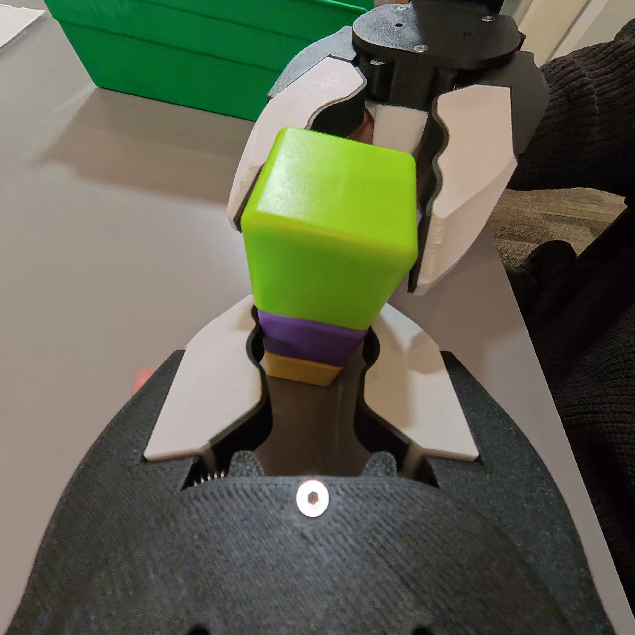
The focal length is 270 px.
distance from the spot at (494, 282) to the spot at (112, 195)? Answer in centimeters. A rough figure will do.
33 cm
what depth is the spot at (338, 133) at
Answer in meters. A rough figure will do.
0.12 m
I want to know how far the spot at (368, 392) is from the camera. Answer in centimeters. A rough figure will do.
8 cm
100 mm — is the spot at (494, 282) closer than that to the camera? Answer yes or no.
No
